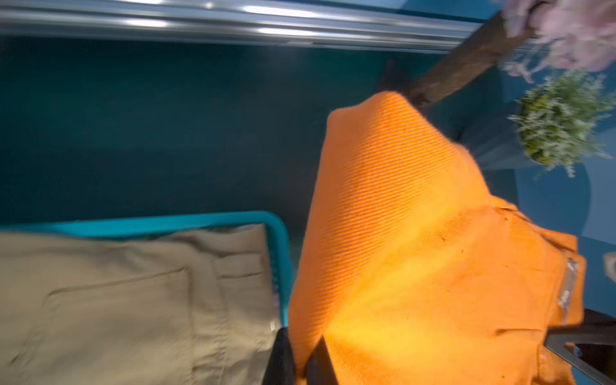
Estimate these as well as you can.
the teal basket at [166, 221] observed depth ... 0.236m
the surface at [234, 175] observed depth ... 0.353m
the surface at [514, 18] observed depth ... 0.224m
